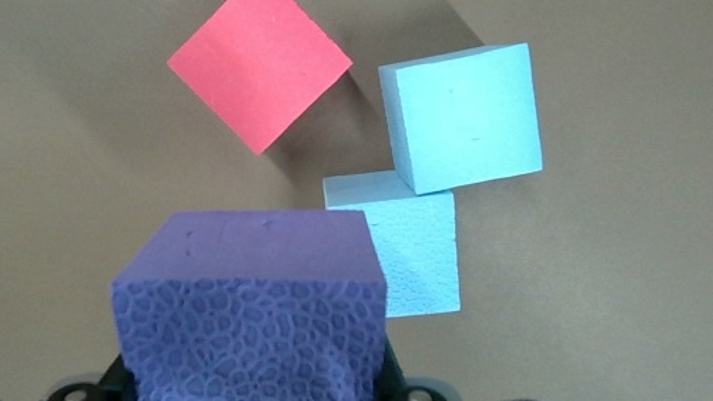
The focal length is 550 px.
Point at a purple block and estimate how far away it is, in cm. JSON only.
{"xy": [250, 314], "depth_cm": 12.4}
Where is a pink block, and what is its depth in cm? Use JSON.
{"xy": [258, 62], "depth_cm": 25.1}
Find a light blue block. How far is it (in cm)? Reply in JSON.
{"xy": [461, 107], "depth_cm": 25.3}
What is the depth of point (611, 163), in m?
0.317
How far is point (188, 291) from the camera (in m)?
0.123
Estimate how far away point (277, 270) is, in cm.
12.7
